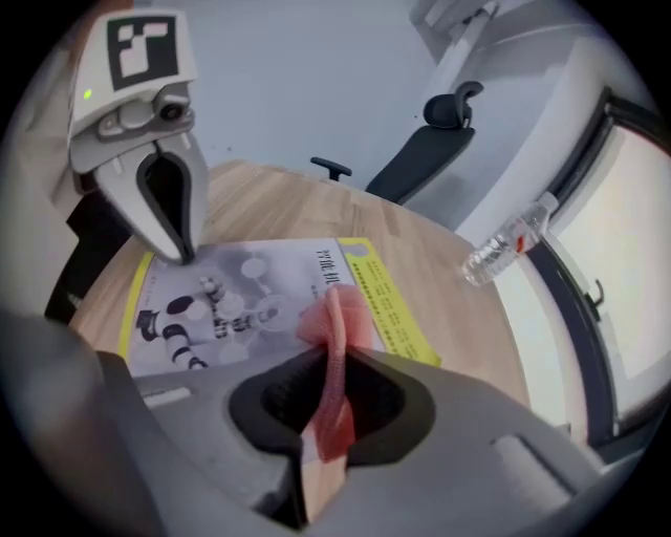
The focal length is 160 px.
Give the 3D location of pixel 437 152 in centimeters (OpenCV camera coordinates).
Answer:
(27.8, -31.6, 33.5)

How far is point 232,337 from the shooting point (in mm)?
93

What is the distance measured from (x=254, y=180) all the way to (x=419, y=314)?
1.163 ft

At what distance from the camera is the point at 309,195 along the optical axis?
277 mm

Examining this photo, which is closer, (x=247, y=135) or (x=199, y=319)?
(x=199, y=319)

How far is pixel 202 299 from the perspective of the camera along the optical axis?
10.1 cm

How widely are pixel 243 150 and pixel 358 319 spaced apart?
6.502ft

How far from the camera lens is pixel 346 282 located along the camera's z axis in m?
0.154

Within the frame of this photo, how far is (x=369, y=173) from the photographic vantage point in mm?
1418

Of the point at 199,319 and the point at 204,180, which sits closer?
the point at 199,319

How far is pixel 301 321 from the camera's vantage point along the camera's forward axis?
12.3cm

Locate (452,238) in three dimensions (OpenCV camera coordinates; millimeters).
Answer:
(328, -81, 387)

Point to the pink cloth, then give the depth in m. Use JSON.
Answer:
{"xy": [334, 316], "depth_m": 0.115}

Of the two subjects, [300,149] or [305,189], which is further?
[300,149]

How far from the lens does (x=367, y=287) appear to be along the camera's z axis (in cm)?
15.8

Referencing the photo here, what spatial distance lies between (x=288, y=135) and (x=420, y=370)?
179.4 centimetres

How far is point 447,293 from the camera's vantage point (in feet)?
0.731

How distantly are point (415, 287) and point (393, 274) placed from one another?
0.037 metres
